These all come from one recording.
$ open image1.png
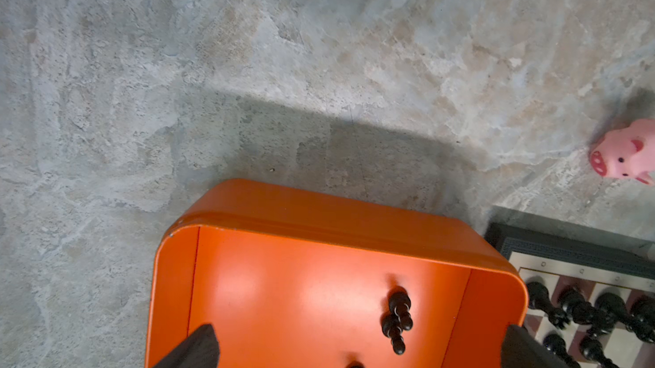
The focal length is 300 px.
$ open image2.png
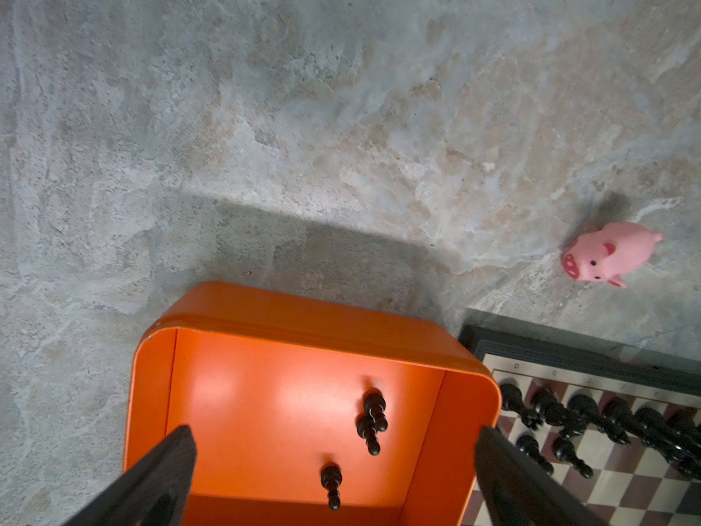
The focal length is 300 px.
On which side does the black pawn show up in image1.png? right
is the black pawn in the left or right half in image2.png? right
